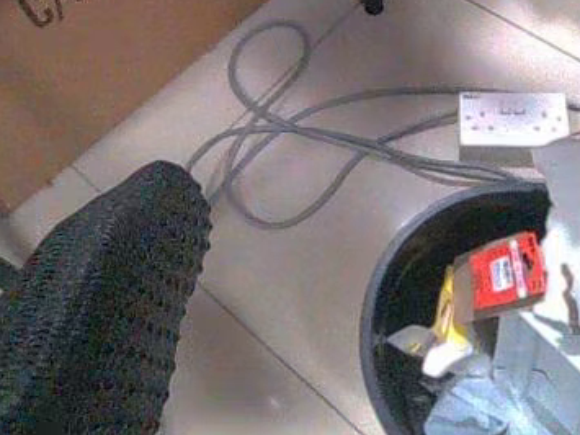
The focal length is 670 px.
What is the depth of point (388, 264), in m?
0.548
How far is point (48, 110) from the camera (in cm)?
82.8
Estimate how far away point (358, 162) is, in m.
0.892
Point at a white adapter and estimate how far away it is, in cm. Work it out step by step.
Position in the image: (500, 125)
Edge pixels: (459, 129), (569, 129)
Apparent span = 569 - 459 = 110 px
True span ≈ 13.9 cm
Distance = focal length * true span / apparent span = 670 * 13.9 / 110 = 84.7 cm
